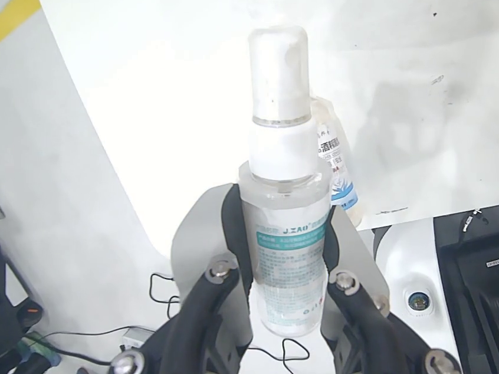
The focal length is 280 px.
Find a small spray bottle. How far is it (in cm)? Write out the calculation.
Pixel: (285, 181)
Edge pixels: (238, 179), (330, 183)
Size in the image = sqrt((330 - 238)**2 + (183 - 179)**2) = 92 px
Physical size ~ 3.6 cm
Distance = focal length * physical size / size in the image = 280 * 3.6 / 92 = 11.0 cm
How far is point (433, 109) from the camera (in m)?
0.290
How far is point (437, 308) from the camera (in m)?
0.648
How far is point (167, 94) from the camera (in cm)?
34.9
